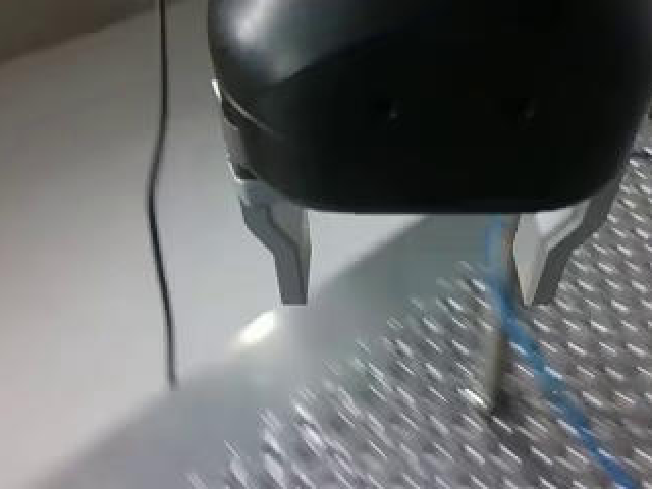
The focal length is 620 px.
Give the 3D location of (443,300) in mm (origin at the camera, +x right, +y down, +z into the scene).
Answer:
(63, 30, 329)

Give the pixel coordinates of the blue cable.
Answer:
[536, 361]

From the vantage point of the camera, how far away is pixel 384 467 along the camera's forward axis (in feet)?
0.86

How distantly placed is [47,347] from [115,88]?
27.8 cm

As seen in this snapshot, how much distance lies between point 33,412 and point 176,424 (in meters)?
0.07

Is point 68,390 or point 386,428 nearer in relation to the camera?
point 386,428

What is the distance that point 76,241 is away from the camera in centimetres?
39.5

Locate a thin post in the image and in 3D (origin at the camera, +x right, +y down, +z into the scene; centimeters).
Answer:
[496, 367], at (7.3, 5.3, 25.9)

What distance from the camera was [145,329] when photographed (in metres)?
0.34

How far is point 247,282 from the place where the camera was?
35.5 cm

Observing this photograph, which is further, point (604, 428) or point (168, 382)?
point (168, 382)

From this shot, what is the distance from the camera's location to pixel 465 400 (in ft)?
0.93

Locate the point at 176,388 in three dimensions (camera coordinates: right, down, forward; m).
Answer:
(-0.072, 0.070, 0.304)

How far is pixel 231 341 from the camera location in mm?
324

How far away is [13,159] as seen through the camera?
470mm

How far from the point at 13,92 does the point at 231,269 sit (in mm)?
313

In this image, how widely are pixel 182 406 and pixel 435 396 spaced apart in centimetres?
11.9

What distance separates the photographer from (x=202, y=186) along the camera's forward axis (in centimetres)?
42.7

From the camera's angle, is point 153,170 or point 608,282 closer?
point 608,282
